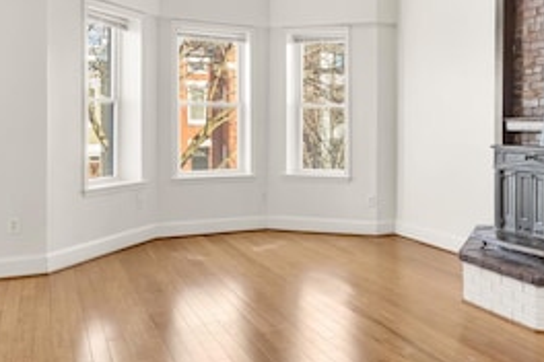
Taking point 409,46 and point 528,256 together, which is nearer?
point 528,256

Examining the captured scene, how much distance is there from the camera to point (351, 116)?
6.25 meters

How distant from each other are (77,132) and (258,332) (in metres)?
2.79

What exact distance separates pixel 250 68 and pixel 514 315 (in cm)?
410

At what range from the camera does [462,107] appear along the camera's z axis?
519cm

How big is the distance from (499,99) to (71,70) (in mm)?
3697

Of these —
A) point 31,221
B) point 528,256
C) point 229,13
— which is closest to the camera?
point 528,256

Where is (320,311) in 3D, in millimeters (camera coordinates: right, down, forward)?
(349, 843, 3879)

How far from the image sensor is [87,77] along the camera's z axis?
5.56 metres

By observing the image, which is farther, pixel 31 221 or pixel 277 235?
pixel 277 235

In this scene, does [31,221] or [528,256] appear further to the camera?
[31,221]

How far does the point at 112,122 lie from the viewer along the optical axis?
6.23 meters

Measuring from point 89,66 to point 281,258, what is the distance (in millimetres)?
2539

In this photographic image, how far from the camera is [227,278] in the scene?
4814 millimetres

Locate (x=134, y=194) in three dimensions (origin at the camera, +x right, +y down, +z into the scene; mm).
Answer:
(-1265, 99, 6140)

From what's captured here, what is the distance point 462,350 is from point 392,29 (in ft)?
12.8

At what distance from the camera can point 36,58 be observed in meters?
5.10

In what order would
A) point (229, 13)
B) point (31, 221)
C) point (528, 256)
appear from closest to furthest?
point (528, 256), point (31, 221), point (229, 13)

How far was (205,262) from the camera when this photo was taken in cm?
539

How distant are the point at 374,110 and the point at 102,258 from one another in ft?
9.66

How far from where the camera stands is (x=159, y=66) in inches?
247

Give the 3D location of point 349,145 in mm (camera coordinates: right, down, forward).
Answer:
(872, -401, 6251)

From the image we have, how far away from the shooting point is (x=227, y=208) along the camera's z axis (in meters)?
6.64
